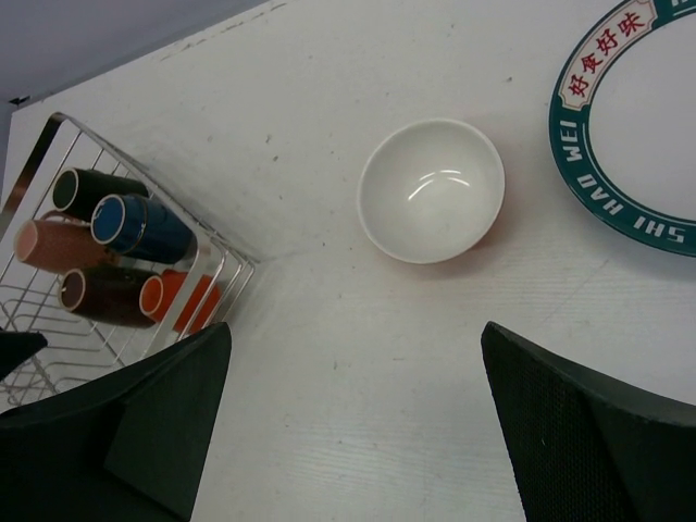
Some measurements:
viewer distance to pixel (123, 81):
0.61 m.
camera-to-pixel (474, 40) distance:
0.39 m.
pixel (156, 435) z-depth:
0.10 m.
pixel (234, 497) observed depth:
0.42 m.
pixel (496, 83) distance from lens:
0.37 m.
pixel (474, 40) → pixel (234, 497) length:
0.50 m.
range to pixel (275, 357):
0.43 m.
